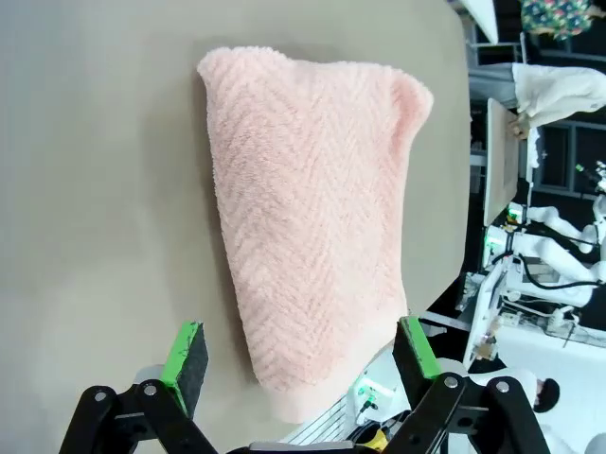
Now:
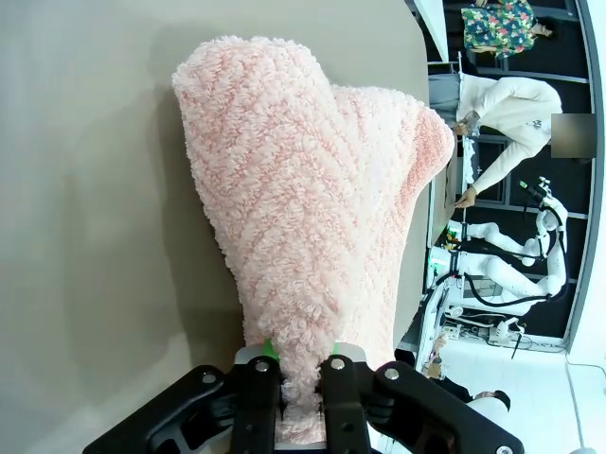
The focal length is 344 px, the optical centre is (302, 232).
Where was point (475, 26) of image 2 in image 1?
[532, 7]
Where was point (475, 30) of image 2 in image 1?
[532, 12]
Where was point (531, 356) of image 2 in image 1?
[586, 349]
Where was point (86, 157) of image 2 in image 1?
[174, 114]
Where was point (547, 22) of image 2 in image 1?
[601, 3]
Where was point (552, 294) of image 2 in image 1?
[602, 281]
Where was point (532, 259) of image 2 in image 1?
[589, 246]
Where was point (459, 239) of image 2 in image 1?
[519, 222]
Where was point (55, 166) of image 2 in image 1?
[156, 119]
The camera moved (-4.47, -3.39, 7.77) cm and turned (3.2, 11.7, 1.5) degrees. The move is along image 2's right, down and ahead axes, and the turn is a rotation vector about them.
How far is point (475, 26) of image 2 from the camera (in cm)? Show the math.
In image 1: (532, 7)
Lens distortion: too large to triangulate
Depth ~ 193.6 cm
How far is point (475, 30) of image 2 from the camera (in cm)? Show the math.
In image 1: (532, 12)
Lens distortion: too large to triangulate
Depth ~ 195.7 cm
